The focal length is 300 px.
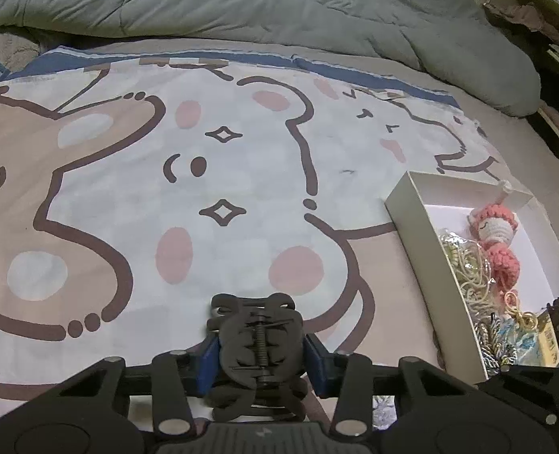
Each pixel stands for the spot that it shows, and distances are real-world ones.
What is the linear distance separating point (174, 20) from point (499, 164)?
0.64 meters

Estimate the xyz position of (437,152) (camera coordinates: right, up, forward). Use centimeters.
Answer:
(24.1, 12.2, 40.6)

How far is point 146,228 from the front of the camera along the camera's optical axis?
0.713 ft

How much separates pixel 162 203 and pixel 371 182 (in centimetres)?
21.5

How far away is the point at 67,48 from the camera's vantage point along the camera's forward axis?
31.0cm

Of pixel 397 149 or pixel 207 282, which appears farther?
pixel 397 149

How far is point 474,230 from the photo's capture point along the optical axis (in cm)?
31.1

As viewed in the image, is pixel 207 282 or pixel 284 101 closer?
pixel 207 282

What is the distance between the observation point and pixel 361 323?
0.22 metres

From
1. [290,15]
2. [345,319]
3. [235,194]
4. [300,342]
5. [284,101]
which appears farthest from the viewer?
[290,15]

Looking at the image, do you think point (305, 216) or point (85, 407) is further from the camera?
point (305, 216)

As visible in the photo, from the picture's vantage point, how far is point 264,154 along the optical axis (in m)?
0.29

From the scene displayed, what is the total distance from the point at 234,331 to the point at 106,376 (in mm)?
76

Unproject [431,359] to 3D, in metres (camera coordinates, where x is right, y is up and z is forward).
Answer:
(0.133, -0.108, 0.215)

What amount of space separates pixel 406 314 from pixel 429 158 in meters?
0.26

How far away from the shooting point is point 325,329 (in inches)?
8.07

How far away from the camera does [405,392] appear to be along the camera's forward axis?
2.68 inches

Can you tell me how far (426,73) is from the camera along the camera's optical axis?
0.67 m

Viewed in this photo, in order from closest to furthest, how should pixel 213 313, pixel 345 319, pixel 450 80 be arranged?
pixel 213 313 < pixel 345 319 < pixel 450 80

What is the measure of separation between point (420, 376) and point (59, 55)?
525 millimetres

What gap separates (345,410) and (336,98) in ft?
1.35

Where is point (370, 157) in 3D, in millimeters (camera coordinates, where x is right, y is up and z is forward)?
(109, 85, 343)

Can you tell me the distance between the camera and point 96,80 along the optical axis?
0.984 feet
